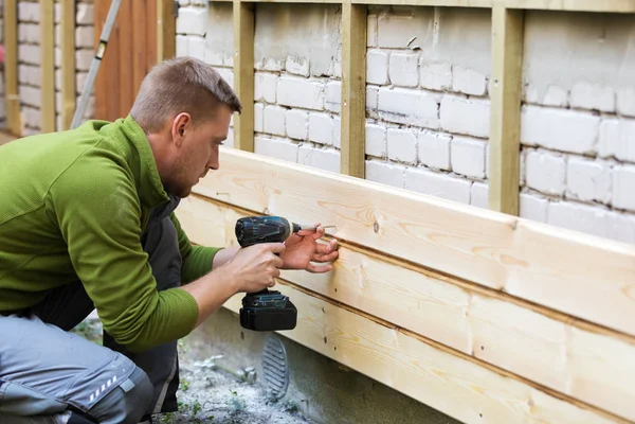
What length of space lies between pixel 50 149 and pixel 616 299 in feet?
5.22

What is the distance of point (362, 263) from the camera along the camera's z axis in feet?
10.6

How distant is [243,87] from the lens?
159 inches

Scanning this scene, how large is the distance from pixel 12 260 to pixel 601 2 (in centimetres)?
177

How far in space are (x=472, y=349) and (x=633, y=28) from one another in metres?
0.99

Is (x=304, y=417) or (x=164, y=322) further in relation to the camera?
(x=304, y=417)

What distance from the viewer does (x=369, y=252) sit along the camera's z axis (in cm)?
320

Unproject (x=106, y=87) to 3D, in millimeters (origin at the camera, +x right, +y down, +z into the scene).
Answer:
(-1203, -708, 5559)

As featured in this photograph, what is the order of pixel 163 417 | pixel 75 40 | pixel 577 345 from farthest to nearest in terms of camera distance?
pixel 75 40, pixel 163 417, pixel 577 345

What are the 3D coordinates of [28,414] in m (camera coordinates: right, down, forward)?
(-0.84, 0.59, 2.83)

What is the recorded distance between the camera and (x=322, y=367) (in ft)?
12.1

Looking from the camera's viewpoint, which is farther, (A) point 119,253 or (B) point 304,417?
(B) point 304,417

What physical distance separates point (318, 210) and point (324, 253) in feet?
0.58

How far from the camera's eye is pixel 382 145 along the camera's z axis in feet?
11.0

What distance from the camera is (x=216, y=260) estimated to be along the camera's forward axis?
11.5 feet

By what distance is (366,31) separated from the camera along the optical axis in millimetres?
3338

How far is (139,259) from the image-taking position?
9.10ft

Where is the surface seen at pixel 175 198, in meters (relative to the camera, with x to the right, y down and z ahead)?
(-0.47, -0.04, 3.20)

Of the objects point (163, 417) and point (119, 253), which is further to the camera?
point (163, 417)

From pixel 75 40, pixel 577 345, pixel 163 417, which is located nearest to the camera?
pixel 577 345

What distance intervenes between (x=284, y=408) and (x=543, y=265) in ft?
5.38

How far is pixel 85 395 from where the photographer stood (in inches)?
111

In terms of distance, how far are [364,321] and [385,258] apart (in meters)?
0.26
